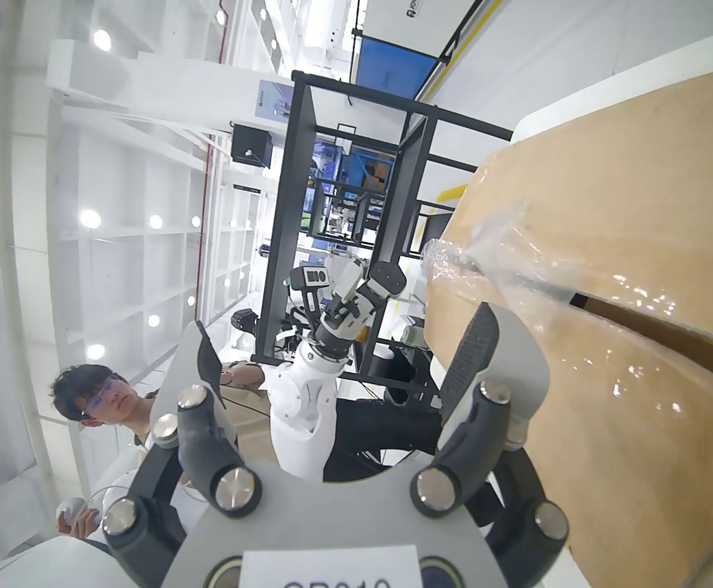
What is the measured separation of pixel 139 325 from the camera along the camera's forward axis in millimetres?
4163

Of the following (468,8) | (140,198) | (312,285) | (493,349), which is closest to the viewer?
(493,349)

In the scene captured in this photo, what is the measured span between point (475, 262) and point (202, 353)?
0.244m

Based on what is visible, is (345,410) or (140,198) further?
(140,198)

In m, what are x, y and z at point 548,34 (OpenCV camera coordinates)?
(1.037, -1.348, 1.261)

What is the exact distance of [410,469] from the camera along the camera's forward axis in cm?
6.3

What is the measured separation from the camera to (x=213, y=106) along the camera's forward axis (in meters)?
3.271

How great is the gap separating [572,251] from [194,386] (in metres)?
0.207

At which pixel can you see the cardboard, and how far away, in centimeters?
(623, 355), 12.3 centimeters

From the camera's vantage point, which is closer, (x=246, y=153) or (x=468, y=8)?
(x=468, y=8)

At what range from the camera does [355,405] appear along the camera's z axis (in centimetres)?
84.5

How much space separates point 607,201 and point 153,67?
475.1 cm

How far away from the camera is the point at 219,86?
318.8 centimetres

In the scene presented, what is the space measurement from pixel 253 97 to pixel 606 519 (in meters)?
4.225

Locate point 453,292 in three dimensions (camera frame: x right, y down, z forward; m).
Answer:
(0.115, 0.003, 0.302)

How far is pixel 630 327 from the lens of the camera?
12.5 centimetres

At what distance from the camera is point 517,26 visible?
1.551 m

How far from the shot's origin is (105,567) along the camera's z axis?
0.273 meters
